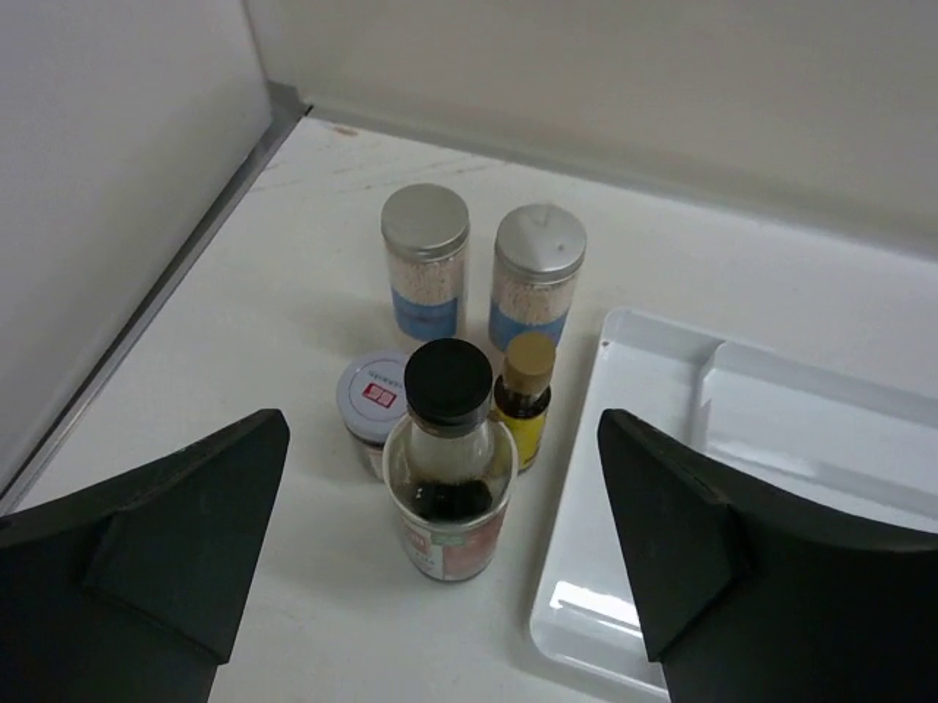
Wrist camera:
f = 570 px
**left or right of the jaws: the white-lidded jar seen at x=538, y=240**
right

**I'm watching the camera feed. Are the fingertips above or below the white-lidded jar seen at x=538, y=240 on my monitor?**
below

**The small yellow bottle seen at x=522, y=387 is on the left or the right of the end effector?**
right

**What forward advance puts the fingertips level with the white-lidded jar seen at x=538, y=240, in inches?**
approx. 8.1 inches

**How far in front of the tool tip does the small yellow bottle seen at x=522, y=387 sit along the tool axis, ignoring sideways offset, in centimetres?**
approx. 11.2 centimetres

